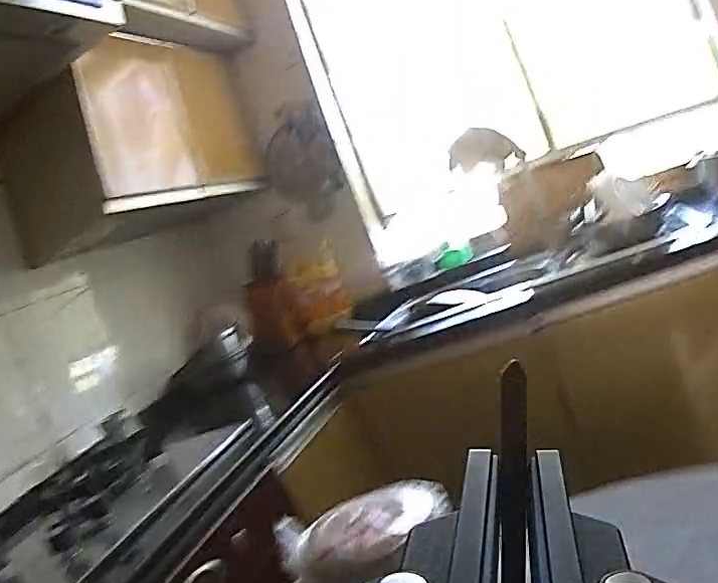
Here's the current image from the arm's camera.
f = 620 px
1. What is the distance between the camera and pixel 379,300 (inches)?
71.1 inches
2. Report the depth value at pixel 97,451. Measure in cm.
116.7 centimetres
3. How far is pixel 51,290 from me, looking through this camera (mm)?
1363 millimetres
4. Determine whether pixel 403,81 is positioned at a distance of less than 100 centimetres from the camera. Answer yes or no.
No
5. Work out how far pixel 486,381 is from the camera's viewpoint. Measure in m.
1.222 metres
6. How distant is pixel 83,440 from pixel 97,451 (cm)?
16.9 centimetres
